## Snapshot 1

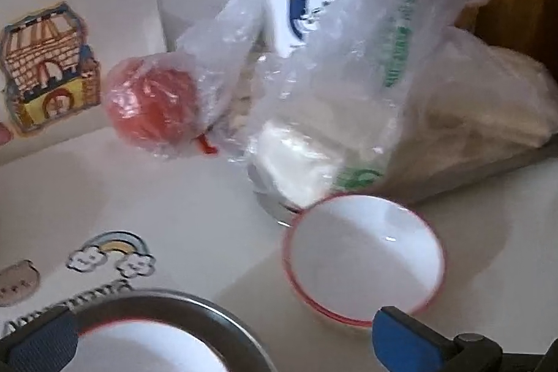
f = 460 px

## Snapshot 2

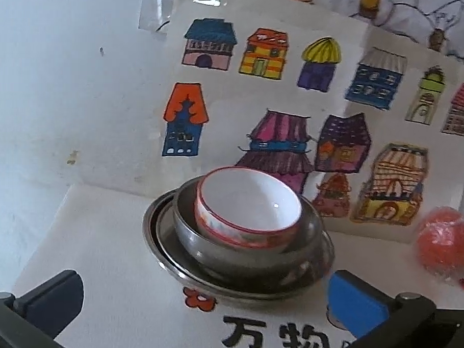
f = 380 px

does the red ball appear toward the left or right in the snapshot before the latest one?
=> Left.
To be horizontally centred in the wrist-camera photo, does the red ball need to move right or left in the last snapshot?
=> Left.
